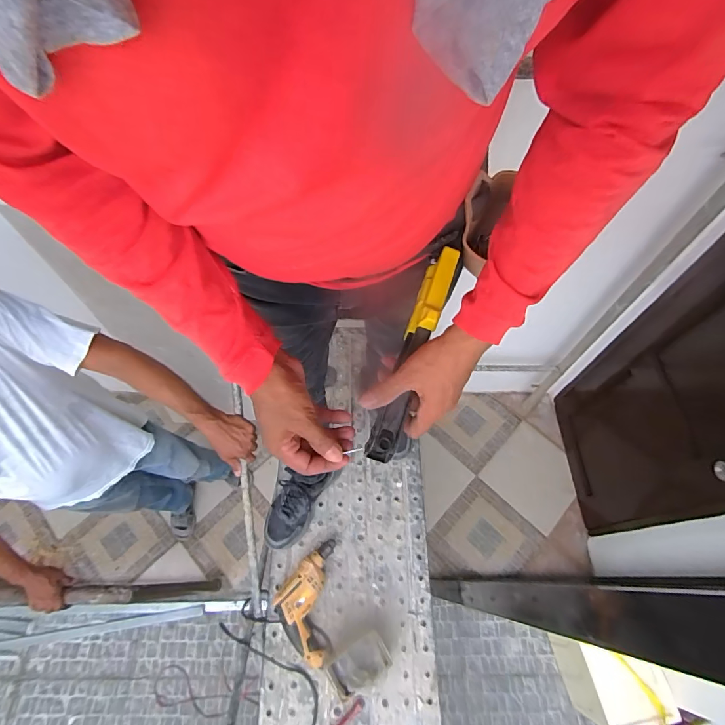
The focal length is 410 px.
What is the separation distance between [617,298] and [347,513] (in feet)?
3.715

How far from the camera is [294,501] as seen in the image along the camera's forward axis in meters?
1.042

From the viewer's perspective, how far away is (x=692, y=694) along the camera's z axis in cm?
127.7

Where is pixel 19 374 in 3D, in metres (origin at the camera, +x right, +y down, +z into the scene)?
(-0.714, 0.025, 0.845)

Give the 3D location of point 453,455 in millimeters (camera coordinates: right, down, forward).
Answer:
(474, 487, 2114)

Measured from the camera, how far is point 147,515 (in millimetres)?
1857

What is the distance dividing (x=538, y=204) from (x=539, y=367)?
1728 millimetres

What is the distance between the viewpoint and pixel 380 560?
108.2cm

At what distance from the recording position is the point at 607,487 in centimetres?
183.1

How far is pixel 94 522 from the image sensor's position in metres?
1.948

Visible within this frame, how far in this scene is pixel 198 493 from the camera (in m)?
1.914

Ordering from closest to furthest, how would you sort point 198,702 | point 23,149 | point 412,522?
point 23,149 < point 412,522 < point 198,702

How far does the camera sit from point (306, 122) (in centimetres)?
19.9

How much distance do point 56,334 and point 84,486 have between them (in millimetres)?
468

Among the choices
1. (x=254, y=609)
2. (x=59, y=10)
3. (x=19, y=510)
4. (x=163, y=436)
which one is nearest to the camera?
(x=59, y=10)

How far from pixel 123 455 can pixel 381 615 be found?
2.662 ft

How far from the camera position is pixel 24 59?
0.158 m

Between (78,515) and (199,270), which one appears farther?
(78,515)

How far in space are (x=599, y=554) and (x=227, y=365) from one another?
80.65 inches

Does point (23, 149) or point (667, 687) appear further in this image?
point (667, 687)

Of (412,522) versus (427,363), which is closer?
(427,363)

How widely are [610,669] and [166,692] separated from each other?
1.709m

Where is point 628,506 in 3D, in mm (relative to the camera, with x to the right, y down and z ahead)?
(1118, 604, 1701)
